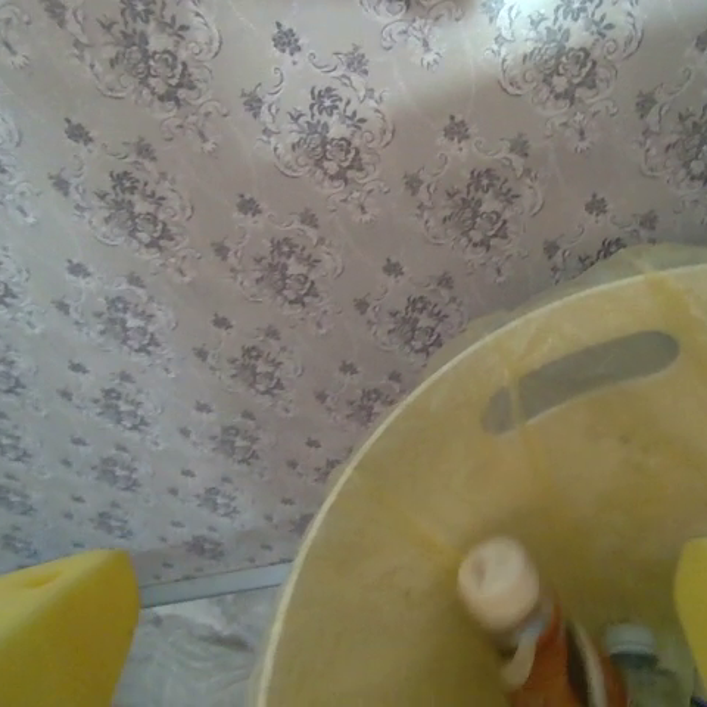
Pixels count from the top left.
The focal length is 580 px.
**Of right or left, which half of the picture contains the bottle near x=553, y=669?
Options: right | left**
right

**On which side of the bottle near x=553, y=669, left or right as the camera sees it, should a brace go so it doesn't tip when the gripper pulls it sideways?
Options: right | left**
left

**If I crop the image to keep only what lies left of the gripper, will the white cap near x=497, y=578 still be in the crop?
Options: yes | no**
no

